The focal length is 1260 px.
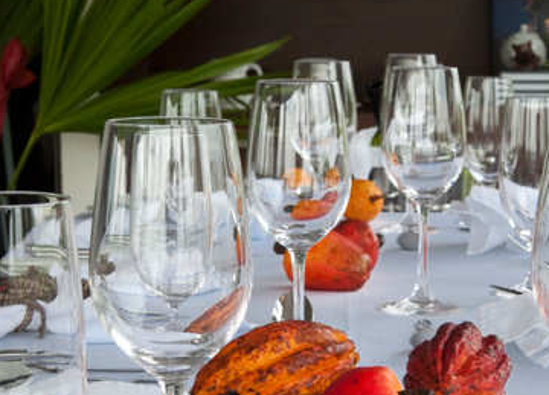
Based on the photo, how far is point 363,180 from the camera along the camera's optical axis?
1626 millimetres

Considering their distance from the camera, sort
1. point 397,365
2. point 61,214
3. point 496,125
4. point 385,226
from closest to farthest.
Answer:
point 61,214, point 397,365, point 496,125, point 385,226

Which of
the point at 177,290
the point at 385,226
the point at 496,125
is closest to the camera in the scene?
the point at 177,290

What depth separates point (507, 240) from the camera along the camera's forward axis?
1.51m

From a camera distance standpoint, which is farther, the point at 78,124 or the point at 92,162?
the point at 92,162

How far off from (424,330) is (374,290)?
10.3 inches

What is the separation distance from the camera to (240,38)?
127 inches

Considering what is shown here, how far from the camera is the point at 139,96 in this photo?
2.53 metres

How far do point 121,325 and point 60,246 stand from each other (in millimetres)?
98

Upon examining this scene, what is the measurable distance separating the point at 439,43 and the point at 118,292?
2.68 meters

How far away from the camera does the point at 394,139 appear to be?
1.26 meters

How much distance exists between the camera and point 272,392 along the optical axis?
0.80m

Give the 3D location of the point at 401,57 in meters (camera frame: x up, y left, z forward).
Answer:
(0.22, -0.20, 2.01)

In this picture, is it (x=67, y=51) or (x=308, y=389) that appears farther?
(x=67, y=51)

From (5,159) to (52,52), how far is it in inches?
21.9

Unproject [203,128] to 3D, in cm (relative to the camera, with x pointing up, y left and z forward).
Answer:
(3, 3, 62)

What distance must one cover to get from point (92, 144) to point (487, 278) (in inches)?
73.2

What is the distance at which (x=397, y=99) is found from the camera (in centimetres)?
127

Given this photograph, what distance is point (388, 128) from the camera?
1.27 m

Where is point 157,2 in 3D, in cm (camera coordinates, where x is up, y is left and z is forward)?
(40, 24, 259)

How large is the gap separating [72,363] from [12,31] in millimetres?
2263

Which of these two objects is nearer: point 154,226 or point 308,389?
point 154,226

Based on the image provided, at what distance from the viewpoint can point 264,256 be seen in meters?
1.49
